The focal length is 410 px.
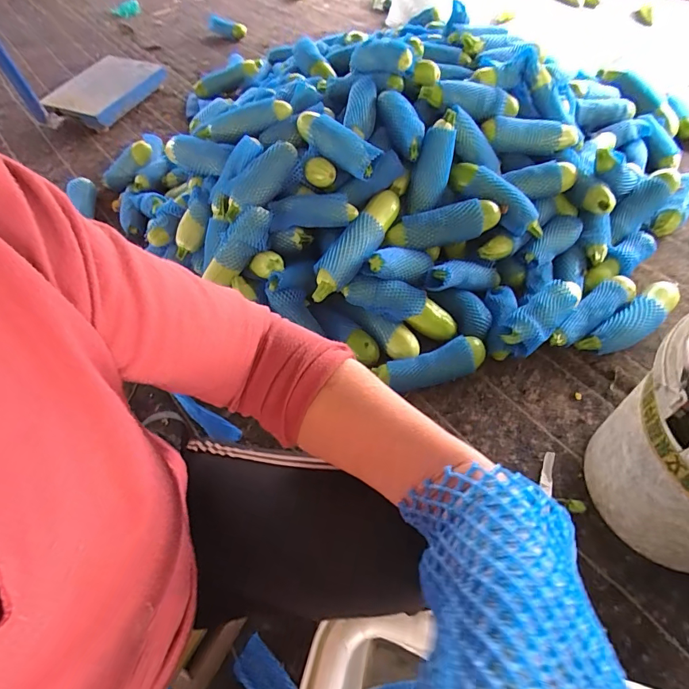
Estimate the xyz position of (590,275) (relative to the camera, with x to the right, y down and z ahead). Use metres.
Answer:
(0.545, -0.154, 0.914)

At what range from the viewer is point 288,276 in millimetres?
840

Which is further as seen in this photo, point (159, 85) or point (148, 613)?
point (159, 85)

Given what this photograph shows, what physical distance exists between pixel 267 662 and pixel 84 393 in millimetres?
589

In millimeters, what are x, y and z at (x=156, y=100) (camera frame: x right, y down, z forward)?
(-695, -902, 1516)

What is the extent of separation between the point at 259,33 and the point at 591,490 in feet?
6.618

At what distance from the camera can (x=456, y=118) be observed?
0.850 metres

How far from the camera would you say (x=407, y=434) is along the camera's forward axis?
0.869 feet

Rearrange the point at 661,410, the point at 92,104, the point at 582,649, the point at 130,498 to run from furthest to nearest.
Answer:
the point at 92,104
the point at 661,410
the point at 130,498
the point at 582,649

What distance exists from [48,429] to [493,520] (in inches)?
8.69

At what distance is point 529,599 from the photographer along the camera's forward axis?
18.3 cm

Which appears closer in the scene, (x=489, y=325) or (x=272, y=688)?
(x=272, y=688)

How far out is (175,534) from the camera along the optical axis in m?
0.269

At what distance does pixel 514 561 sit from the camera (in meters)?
0.195

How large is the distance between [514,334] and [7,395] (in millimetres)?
789

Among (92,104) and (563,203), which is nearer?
(563,203)

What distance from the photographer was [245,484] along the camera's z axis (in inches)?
15.35

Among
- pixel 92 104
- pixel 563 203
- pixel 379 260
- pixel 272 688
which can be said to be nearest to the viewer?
pixel 272 688

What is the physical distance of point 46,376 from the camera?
19.2 centimetres

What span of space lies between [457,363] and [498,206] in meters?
0.342

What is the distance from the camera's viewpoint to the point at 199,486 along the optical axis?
429 mm

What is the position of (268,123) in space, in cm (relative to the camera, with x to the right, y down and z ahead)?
(-17.4, -50.4, 93.9)

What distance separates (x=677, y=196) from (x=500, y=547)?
115.3 cm
